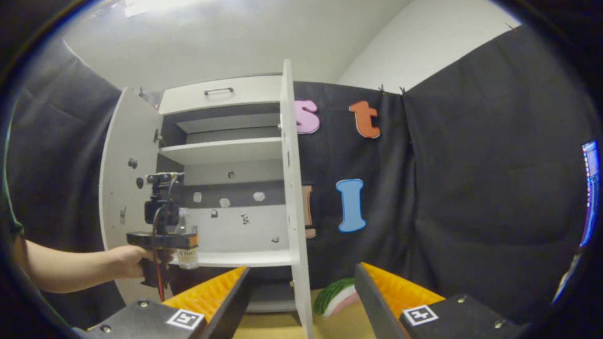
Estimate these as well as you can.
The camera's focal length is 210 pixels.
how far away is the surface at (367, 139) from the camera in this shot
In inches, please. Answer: I'd estimate 43.5in.
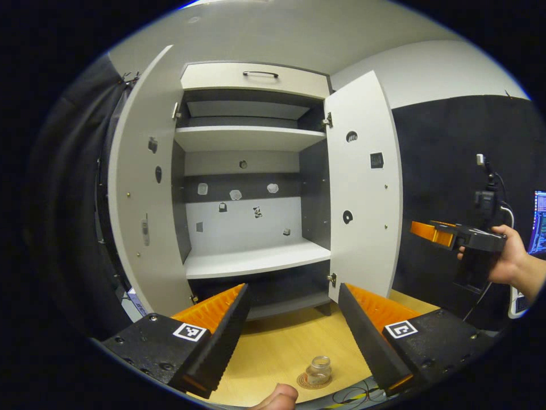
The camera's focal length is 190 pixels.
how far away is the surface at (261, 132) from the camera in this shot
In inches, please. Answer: I'd estimate 19.9in.
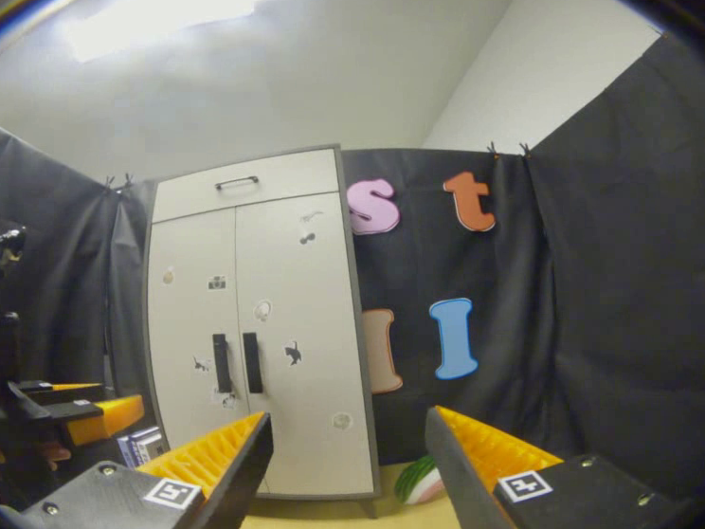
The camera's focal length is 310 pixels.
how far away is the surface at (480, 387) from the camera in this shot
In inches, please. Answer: I'd estimate 36.0in.
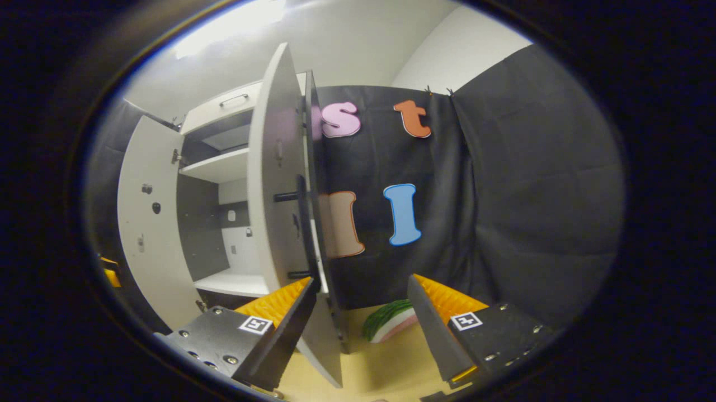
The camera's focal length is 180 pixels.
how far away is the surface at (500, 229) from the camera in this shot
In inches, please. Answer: I'd estimate 26.6in.
